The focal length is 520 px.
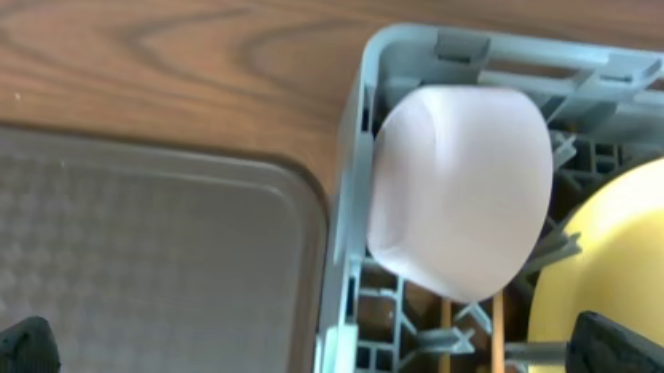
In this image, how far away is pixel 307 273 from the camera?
1.115ft

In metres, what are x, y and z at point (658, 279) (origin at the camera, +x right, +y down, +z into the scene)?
(0.160, 0.046, 0.264)

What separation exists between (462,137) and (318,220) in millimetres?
136

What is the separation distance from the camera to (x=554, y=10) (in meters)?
0.423

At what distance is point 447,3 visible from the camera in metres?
0.418

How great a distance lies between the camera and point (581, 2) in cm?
42.7

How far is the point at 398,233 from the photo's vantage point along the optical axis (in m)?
0.253

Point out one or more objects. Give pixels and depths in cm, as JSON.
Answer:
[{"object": "chopsticks", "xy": [495, 365], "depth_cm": 30.9}]

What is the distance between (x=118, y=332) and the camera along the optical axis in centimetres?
32.0

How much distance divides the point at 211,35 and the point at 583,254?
295mm

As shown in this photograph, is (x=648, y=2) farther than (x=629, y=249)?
Yes

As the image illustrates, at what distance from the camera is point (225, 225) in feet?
1.135

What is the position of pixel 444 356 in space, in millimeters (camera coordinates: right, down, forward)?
(65, 99, 309)

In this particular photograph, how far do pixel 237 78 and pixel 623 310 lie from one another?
28.5 centimetres

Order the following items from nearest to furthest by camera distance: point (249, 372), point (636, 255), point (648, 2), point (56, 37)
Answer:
1. point (636, 255)
2. point (249, 372)
3. point (56, 37)
4. point (648, 2)

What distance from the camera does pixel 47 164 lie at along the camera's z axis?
34.9cm

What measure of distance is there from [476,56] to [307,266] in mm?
167

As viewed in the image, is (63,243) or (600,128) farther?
(600,128)
